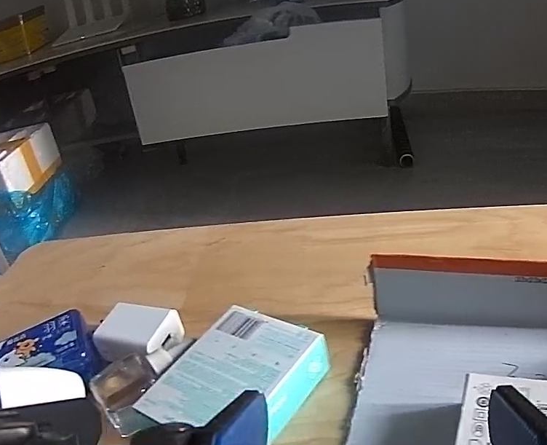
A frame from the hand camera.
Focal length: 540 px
Operator: How much distance separates the camera from pixel (202, 277)?
A: 16.1 inches
B: 26.0 inches
Robot: A
Operator: For this image, determine the depth of pixel (438, 270).
A: 5.7 inches
B: 11.7 inches
C: 23.9 inches
Robot: B
Operator: Estimate how far pixel (393, 430) lies from pixel (527, 264) in the physical scene.
A: 2.4 inches
B: 4.7 inches
Robot: B
Operator: Check: pixel (393, 430) nearer than 20 inches to camera?
A: No
B: Yes
Robot: B
Operator: distance from camera to pixel (164, 179)?
A: 56.6 inches
B: 30.3 inches
C: 197.7 inches
D: 105.8 inches
Robot: A
Operator: Tell me the distance from the viewpoint to pixel (527, 264).
A: 10.9 inches
B: 7.5 inches
Robot: A
Operator: Depth of pixel (361, 139) from the viewer?
A: 110.2 inches
B: 78.7 inches
C: 40.1 inches
D: 56.1 inches
Robot: D
Operator: please estimate depth for pixel (124, 237)
A: 33.6 inches
B: 19.0 inches
C: 10.7 inches
Robot: B
